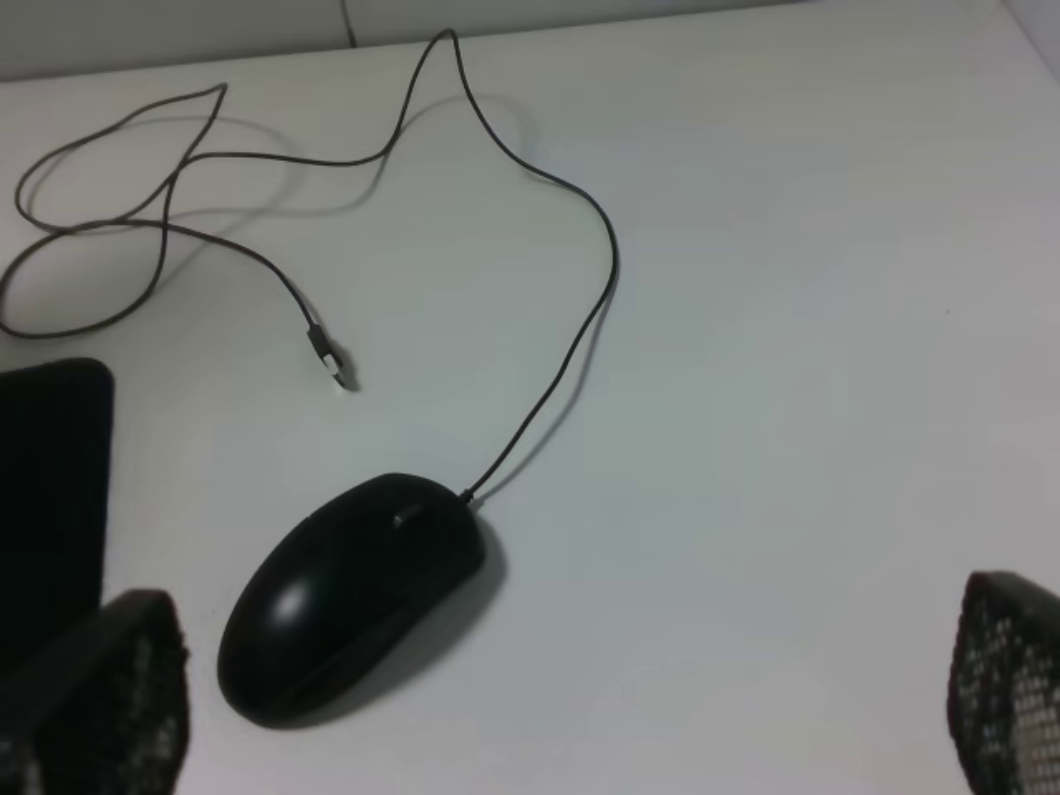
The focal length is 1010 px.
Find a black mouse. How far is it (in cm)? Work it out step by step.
Location: (356, 593)
Edge pixels: (226, 695), (452, 493)
Size in the image = √((452 − 226)² + (695 − 493)²) = 303 px
True size ≈ 11.1 cm
Distance = focal length × true size / size in the image = 1010 × 11.1 / 303 = 37.0 cm
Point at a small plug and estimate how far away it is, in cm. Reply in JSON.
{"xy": [335, 366], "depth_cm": 47.2}
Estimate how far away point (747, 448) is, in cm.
44.6
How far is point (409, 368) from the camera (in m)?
0.483
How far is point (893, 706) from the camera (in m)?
0.372
